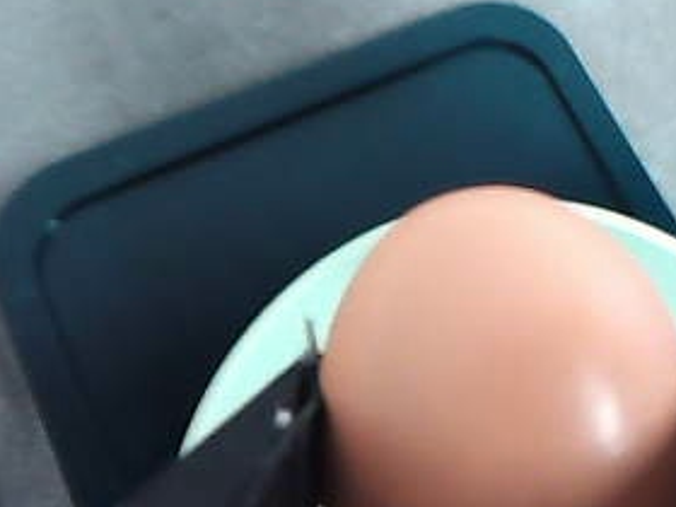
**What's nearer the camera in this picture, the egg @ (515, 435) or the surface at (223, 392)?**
I'd say the egg @ (515, 435).

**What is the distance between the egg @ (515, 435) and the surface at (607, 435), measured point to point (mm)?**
About 9 millimetres, straight-line.

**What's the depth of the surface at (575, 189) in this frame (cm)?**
About 30.0 centimetres from the camera.

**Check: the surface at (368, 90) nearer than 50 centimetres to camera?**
yep

